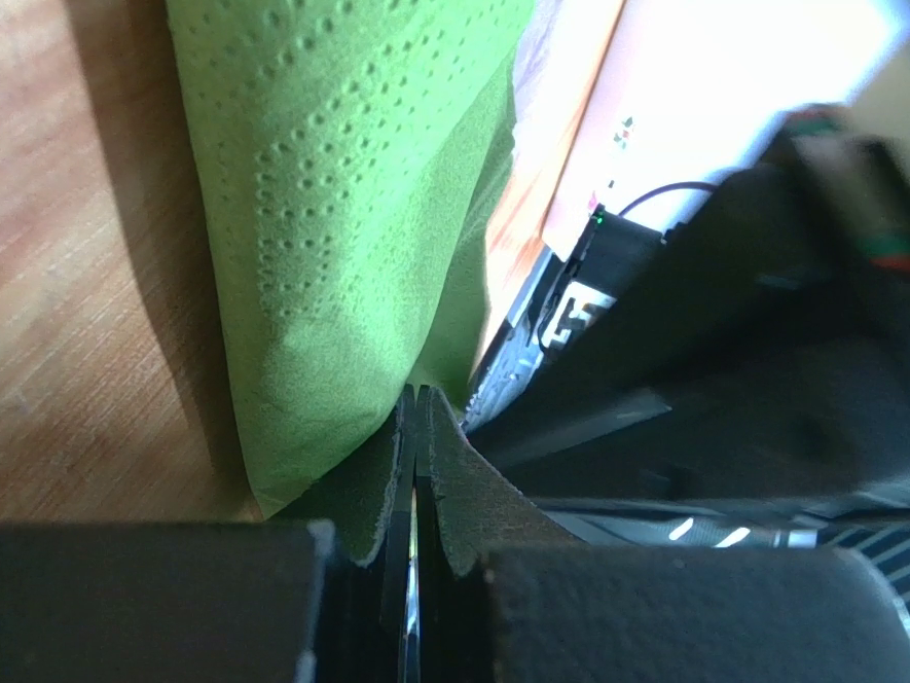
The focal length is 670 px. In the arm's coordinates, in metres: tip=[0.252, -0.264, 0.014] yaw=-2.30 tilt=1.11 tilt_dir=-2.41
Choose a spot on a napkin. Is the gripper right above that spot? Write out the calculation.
Napkin: at (353, 175)
Where the gripper would land: (414, 404)
Gap right in the picture ~ -0.023 m
Gap up in the picture ~ 0.091 m
Picture right, in the arm's axes = (cos(yaw), sin(yaw)) = (cos(-2.30), sin(-2.30)) = (-0.666, -0.746)
Picture up, in the arm's axes = (-sin(yaw), cos(yaw)) = (0.746, -0.666)
Move = gap right * picture right + gap up * picture up = -0.023 * (-0.666, -0.746) + 0.091 * (0.746, -0.666) = (0.083, -0.043) m
New position = tip + move = (0.252, -0.264) + (0.083, -0.043) = (0.335, -0.307) m
Distance to move = sqrt(0.083**2 + (-0.043)**2) = 0.093 m
Lined up (within 0.02 m)? 0.093 >= 0.02, so no
